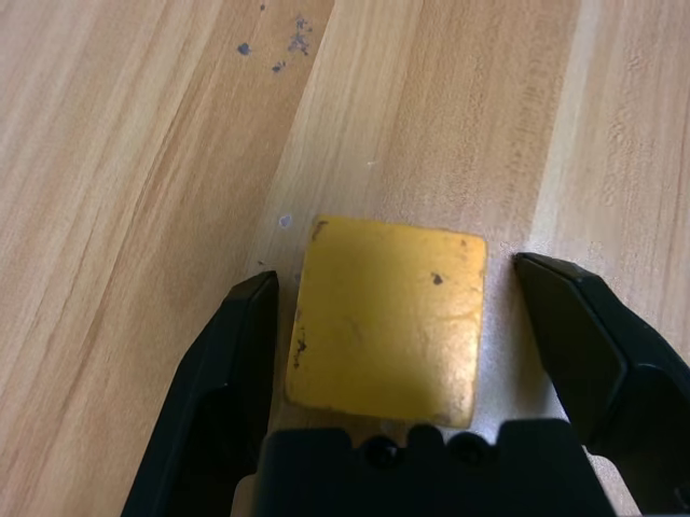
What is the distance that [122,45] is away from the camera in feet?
0.480

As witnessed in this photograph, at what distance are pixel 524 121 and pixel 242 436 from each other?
0.123m

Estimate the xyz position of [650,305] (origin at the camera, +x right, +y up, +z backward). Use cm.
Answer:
(8.8, -1.3, -12.1)

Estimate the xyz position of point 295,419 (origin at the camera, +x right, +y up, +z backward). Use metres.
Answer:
(-0.013, -0.044, -0.117)

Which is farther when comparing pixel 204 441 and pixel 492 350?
pixel 492 350

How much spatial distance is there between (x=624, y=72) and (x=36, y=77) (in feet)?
0.651

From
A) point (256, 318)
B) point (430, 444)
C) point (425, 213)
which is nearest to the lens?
point (430, 444)

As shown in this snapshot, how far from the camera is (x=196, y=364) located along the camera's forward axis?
8.1 cm

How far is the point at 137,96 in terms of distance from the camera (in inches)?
5.61

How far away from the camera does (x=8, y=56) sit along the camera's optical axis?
0.147m

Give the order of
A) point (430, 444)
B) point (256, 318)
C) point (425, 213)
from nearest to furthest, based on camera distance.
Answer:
point (430, 444)
point (256, 318)
point (425, 213)

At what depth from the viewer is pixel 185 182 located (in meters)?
0.136

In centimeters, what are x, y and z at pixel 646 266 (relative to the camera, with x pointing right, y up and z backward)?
(8.9, -0.2, -12.4)

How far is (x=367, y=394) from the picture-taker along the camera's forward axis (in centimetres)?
8.9

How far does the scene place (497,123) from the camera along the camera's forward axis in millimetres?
135

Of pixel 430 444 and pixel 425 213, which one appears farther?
pixel 425 213

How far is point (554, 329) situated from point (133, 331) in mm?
117

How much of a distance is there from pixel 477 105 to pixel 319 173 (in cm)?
5.6

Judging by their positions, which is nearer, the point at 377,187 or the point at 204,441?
the point at 204,441

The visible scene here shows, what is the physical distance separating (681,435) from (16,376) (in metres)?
0.163

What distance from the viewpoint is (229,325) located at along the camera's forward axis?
3.57 inches

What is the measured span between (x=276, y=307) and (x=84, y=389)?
0.206ft

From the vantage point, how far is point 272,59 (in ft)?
0.469
